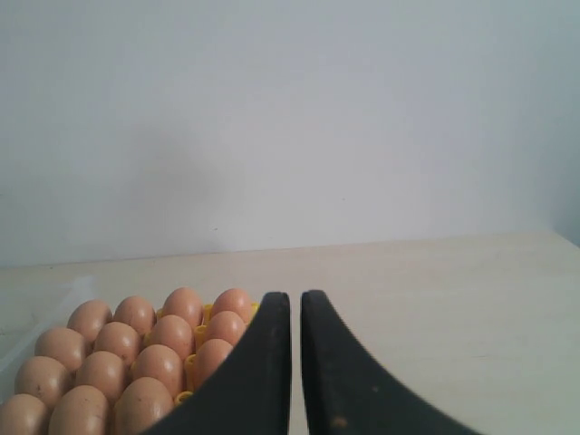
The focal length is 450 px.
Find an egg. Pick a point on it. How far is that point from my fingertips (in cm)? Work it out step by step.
Where the fingertips would meet: pixel (294, 325), depth ~ 12.0 cm
Egg: pixel (43, 378), depth ~ 36.7 cm
Forward = object depth - fingertip depth = 36.7 - 12.0 = 24.7 cm
Right of the fingertips ~ -20.1 cm
Down from the fingertips ~ 11.1 cm
Distance = sqrt(forward**2 + right**2 + down**2) = sqrt(24.7**2 + (-20.1)**2 + 11.1**2) = 33.7 cm
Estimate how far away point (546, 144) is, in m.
0.667
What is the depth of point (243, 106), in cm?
64.0
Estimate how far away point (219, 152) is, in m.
0.668
